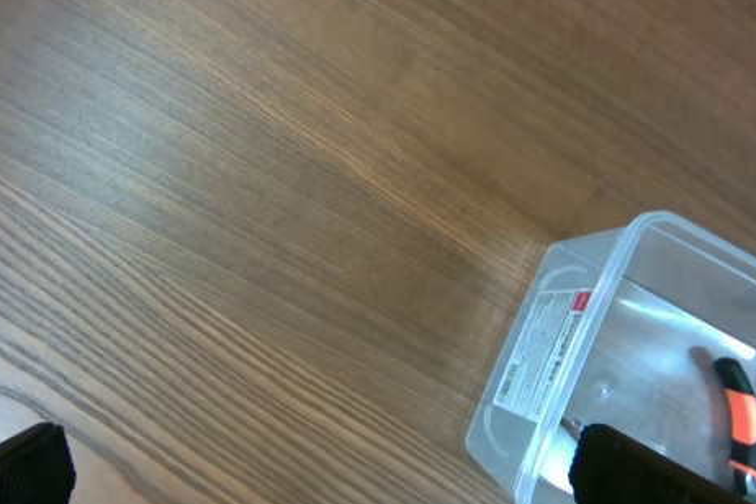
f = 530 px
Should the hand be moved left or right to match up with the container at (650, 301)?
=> Right
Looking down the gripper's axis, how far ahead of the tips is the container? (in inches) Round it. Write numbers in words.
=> Ten inches
